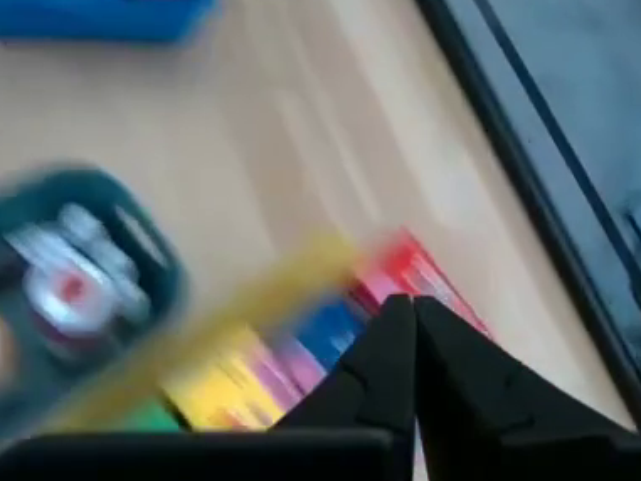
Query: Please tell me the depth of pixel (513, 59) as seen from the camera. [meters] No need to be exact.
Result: roughly 1.95 meters
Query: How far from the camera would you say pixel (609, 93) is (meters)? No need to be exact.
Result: roughly 2.09 meters
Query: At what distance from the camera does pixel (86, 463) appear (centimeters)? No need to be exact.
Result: roughly 4 centimeters
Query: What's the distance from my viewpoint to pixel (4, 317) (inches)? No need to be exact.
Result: roughly 12 inches
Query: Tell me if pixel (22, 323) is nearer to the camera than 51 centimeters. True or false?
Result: true
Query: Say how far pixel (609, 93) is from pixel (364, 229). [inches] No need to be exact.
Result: roughly 82 inches
